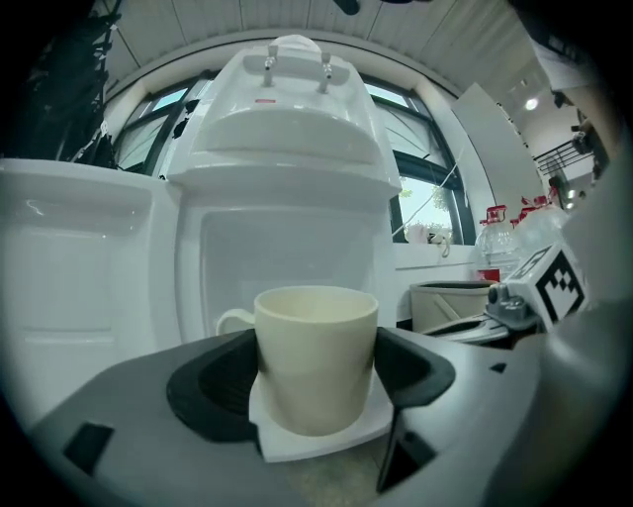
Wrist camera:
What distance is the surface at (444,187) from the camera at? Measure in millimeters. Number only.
1059
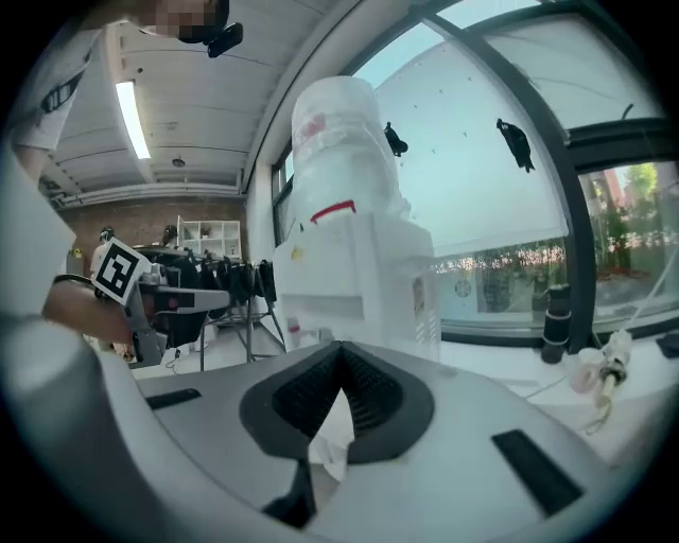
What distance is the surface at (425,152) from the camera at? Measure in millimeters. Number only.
651
